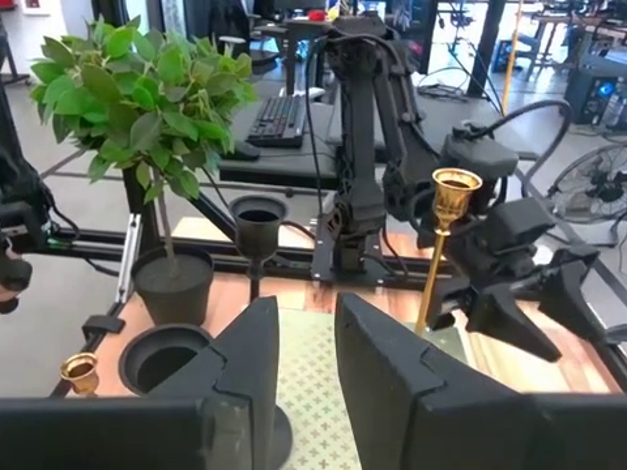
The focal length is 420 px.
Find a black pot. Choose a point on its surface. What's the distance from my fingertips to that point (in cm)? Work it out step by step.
Where the fingertips would meet: pixel (310, 309), depth ≈ 10.9 cm
Black pot: pixel (175, 298), depth ≈ 57.8 cm
Forward = object depth - fingertip depth = 57.8 - 10.9 = 46.9 cm
Right of the fingertips ≈ -13.8 cm
Down from the fingertips ≈ 6.5 cm
Straight-line distance = √(forward² + right² + down²) = √(46.9² + (-13.8)² + 6.5²) = 49.3 cm
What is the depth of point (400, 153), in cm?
52.0
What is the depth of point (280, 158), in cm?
105.6
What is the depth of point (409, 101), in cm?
52.7
